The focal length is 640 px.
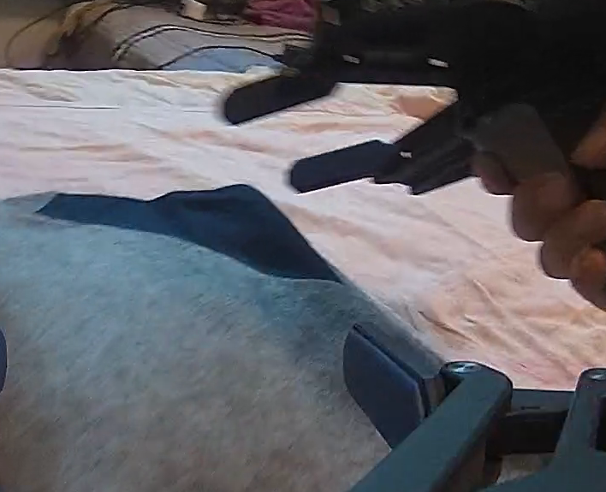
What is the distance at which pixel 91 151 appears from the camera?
0.469m

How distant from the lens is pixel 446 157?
297 millimetres

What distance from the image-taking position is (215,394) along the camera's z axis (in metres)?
0.216

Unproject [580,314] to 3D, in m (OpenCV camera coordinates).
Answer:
(0.186, 0.048, 0.396)

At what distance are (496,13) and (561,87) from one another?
0.044 meters

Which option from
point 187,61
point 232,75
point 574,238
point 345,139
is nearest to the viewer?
point 574,238

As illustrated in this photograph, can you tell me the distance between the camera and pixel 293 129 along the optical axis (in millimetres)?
616

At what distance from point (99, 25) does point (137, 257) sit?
3.416 feet

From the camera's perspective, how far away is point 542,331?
372 millimetres

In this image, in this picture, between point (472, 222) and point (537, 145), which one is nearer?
point (537, 145)

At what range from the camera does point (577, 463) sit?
7.3 cm

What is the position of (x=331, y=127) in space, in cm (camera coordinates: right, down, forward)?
(3.1, -12.1, 65.3)

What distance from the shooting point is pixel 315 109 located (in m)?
0.690

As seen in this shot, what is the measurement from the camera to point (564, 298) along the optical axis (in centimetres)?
41.1

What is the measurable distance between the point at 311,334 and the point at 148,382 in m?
0.075

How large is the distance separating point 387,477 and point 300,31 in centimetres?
139.8

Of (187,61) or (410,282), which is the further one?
(187,61)

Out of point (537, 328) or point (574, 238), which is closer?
point (574, 238)

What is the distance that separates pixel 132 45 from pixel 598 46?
3.226ft

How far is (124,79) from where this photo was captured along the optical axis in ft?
2.235

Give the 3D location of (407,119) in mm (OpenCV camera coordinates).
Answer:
(125, -144, 733)

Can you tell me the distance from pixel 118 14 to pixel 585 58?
44.63 inches

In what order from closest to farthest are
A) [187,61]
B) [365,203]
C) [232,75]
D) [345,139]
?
1. [365,203]
2. [345,139]
3. [232,75]
4. [187,61]
